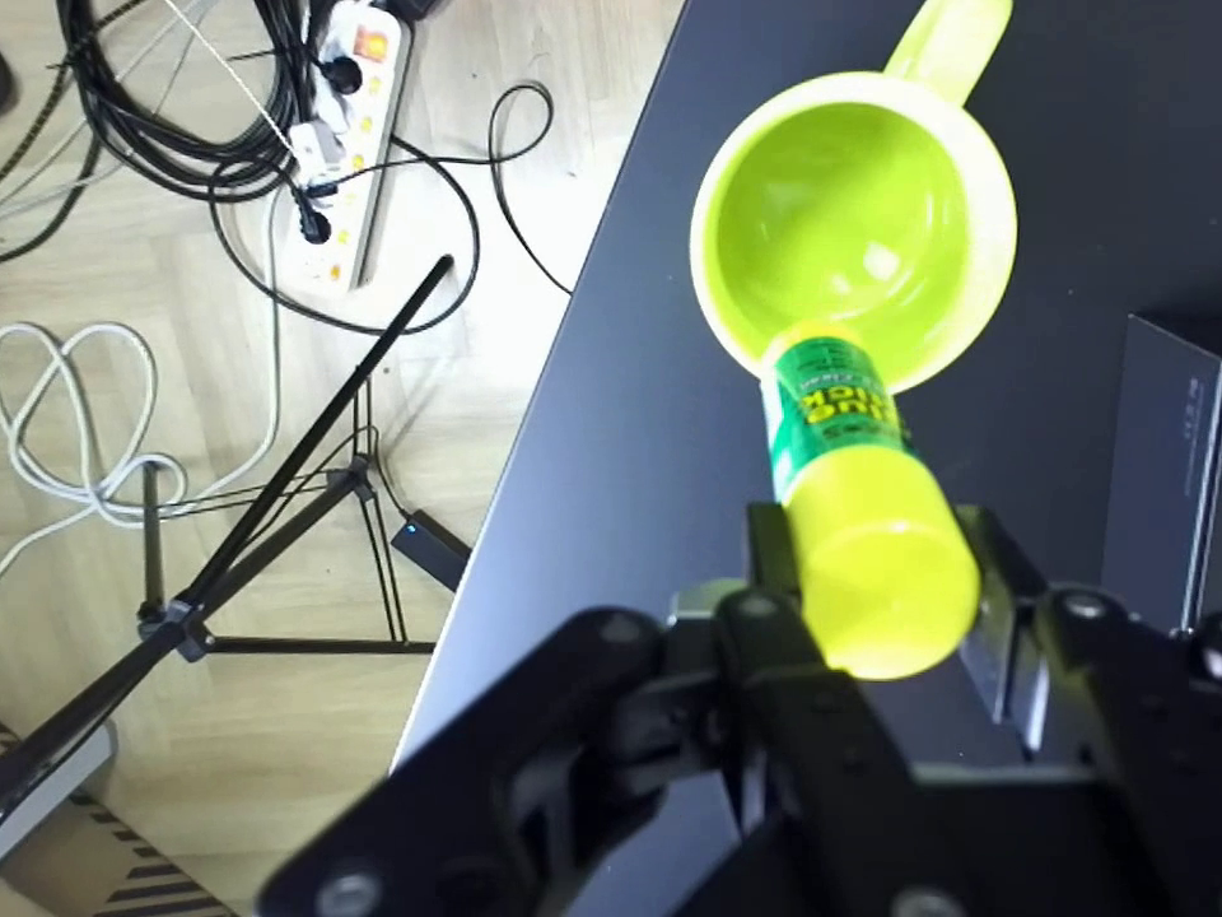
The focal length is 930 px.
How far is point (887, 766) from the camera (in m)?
0.089
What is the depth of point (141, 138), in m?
1.076
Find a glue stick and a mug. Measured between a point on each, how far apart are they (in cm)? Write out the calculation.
Glue stick: pixel (889, 577), depth ≈ 14.8 cm
Mug: pixel (856, 208), depth ≈ 32.7 cm
Offset across the image ≈ 11.0 cm
Depth offset = 32.7 − 14.8 = 17.9 cm
Straight-line distance = √(offset across the image² + depth offset²) = √(11.0² + 17.9²) = 21.0 cm
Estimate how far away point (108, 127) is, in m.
1.076
